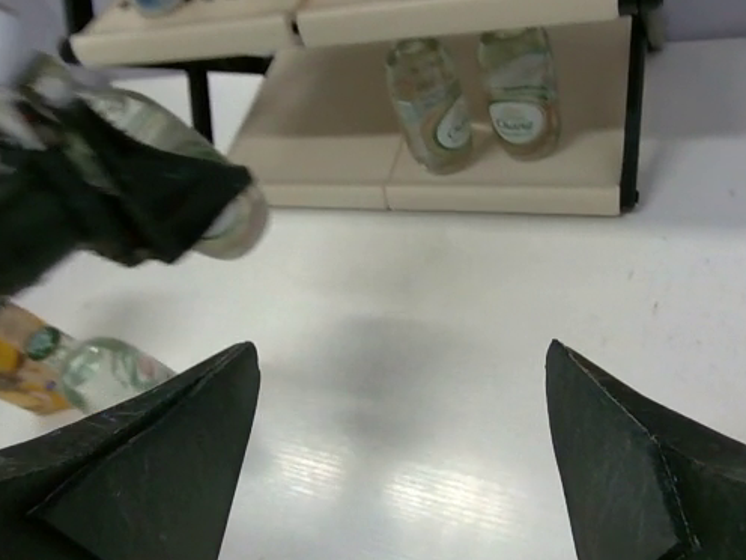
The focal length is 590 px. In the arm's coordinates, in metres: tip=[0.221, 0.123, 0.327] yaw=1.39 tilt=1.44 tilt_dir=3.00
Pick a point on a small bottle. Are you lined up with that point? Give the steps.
Small bottle: at (101, 371)
Going straight down, the gripper lands at: (551, 546)
Error right in the image ≈ -0.314 m
Error up in the image ≈ 0.120 m
Image right, in the arm's axes = (cos(yaw), sin(yaw)) = (cos(1.39), sin(1.39)) = (0.180, 0.984)
Image up, in the arm's axes = (-sin(yaw), cos(yaw)) = (-0.984, 0.180)
Move = error right * image right + error up * image up = -0.314 * (0.180, 0.984) + 0.120 * (-0.984, 0.180) = (-0.175, -0.287) m
New position = tip + move = (0.221, 0.123) + (-0.175, -0.287) = (0.046, -0.164) m
Distance to move = sqrt((-0.175)^2 + (-0.287)^2) = 0.336 m
Lined up (within 0.02 m)? 0.336 >= 0.02, so no
